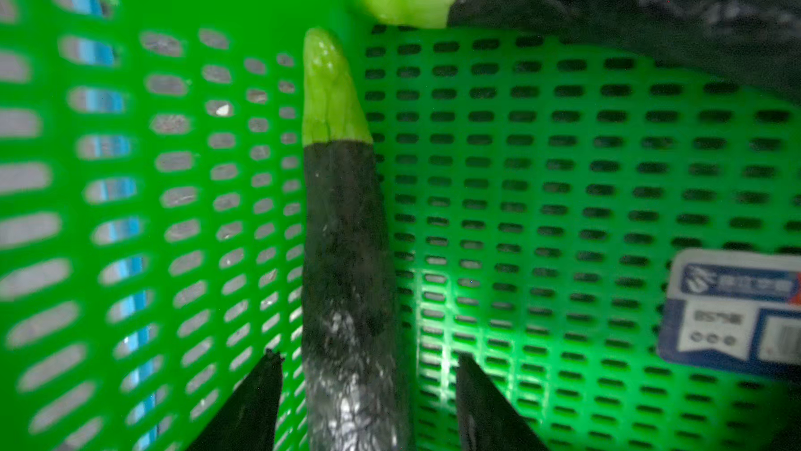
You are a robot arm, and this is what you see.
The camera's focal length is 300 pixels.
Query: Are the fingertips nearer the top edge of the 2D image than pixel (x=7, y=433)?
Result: Yes.
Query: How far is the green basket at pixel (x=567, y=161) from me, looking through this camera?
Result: 9.2 cm.
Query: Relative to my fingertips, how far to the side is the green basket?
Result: 5.9 cm right.
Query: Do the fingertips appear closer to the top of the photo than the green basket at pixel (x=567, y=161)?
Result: No.
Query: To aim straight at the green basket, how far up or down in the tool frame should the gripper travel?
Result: 5.6 cm up.
